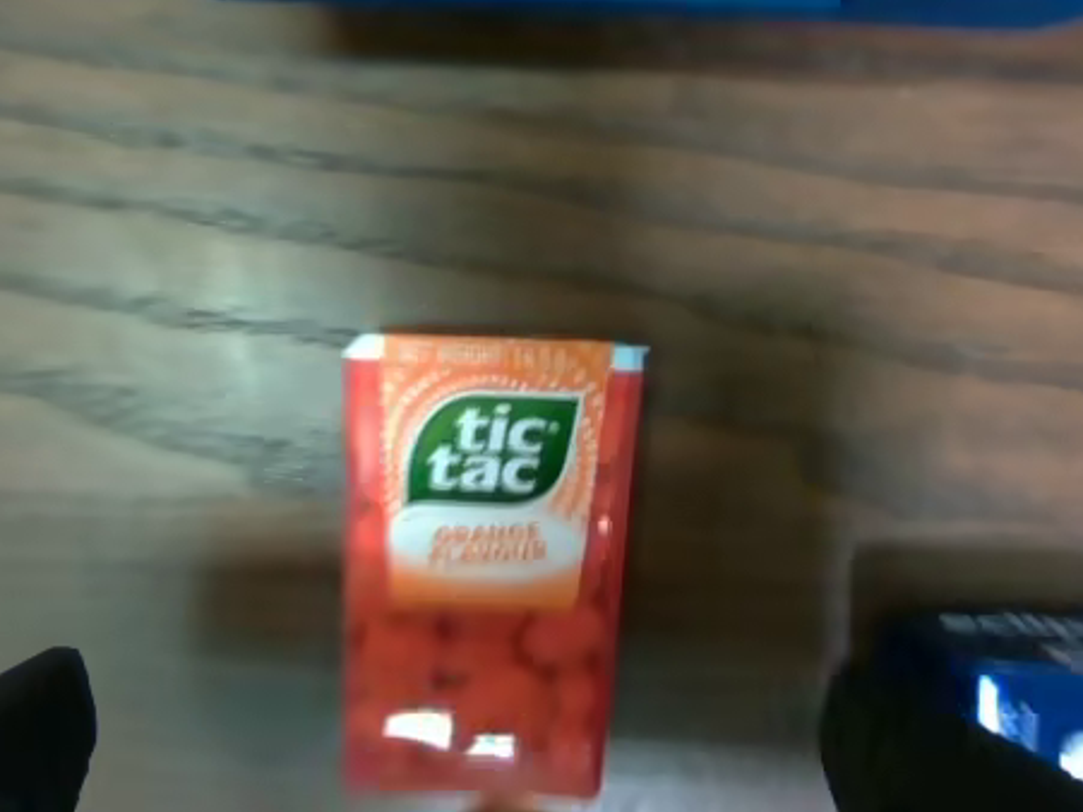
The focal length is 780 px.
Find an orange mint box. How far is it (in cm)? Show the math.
Position in the image: (491, 419)
Opposite edges: (346, 560), (619, 570)
Apparent size = √((619 − 346)² + (570 − 560)²) = 273 px
Actual size ≈ 3.8 cm
Distance from the camera = focal length × actual size / apparent size = 780 × 3.8 / 273 = 10.9 cm
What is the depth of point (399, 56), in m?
0.11
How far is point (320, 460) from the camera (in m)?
0.12
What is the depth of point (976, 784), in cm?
6.9
